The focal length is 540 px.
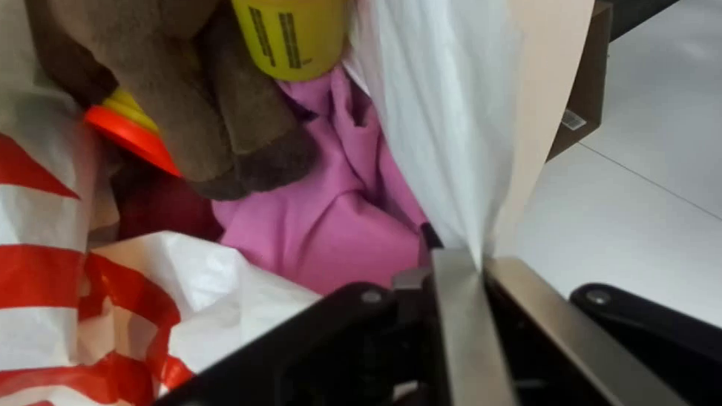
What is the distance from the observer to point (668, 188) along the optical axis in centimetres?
134.0

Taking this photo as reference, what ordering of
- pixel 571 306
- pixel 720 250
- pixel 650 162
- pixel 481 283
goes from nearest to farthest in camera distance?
pixel 571 306, pixel 481 283, pixel 720 250, pixel 650 162

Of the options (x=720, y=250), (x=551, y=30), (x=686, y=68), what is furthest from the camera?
(x=686, y=68)

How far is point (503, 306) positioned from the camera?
122 millimetres

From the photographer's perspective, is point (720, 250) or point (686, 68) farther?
point (686, 68)

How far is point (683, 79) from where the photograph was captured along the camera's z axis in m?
1.55

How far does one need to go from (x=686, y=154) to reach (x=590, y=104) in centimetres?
27.1

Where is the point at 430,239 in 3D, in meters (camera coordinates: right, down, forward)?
(0.020, 0.010, 0.158)

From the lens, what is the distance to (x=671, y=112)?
4.867 feet

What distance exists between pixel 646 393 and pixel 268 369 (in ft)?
0.19

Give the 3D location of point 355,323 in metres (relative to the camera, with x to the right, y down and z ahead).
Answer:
(-0.001, 0.024, 0.108)

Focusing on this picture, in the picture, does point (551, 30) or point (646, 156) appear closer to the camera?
point (551, 30)

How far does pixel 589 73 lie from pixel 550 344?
1541mm

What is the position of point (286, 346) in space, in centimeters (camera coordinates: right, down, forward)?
(-1.4, 2.6, 9.9)

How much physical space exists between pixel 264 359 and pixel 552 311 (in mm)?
57

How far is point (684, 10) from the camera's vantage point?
1.73 m

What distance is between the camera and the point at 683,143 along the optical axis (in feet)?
4.62

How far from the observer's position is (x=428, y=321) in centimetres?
11.4

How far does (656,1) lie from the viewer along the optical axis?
1717 millimetres

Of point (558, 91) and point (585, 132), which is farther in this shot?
point (585, 132)

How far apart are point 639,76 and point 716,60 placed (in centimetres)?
21.5

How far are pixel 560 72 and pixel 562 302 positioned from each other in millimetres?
421

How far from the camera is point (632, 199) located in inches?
53.45
